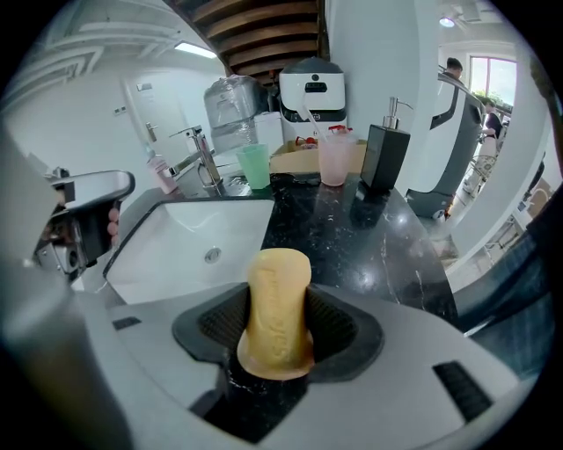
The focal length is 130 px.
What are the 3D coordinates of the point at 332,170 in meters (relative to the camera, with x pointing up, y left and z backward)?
(0.107, -0.113, -0.267)

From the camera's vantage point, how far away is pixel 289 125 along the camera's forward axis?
0.936 meters

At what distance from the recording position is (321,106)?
0.813 metres

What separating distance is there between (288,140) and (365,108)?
620 millimetres

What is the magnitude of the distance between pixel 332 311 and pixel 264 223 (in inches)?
11.07

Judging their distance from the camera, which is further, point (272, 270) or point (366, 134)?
point (366, 134)

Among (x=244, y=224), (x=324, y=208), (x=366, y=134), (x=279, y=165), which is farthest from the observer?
(x=366, y=134)

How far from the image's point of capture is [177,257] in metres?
0.368

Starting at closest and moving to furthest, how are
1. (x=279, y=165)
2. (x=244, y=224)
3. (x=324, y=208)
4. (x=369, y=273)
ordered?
(x=369, y=273)
(x=324, y=208)
(x=244, y=224)
(x=279, y=165)

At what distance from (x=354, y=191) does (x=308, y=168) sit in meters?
0.354

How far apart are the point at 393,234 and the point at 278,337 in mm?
218

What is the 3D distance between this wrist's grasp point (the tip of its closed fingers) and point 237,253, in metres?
0.298

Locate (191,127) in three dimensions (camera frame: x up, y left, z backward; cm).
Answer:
(192.6, 185.1, -209.0)

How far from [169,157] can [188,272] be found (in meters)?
2.555

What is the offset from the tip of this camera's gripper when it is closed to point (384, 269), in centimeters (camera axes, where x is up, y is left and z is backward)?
(-1.2, -14.4, -3.6)

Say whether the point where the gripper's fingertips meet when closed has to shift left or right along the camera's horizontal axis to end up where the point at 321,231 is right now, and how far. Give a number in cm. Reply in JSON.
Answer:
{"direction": "right", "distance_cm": 7.1}

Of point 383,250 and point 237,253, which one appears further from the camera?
point 237,253

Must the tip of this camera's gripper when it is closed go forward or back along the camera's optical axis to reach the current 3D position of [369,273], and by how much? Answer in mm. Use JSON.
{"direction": "forward", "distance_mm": 37}

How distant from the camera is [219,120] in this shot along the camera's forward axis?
1.007 m

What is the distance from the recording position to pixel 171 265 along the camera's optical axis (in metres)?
0.349

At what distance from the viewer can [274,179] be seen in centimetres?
33.8

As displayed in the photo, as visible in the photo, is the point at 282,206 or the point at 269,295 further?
the point at 282,206

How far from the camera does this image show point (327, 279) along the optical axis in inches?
5.84

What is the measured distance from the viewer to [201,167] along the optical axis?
0.316m

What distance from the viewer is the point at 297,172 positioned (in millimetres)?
352

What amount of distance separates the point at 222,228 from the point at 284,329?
0.355 m

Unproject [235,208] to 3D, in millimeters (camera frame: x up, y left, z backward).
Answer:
(29, 118, -332)
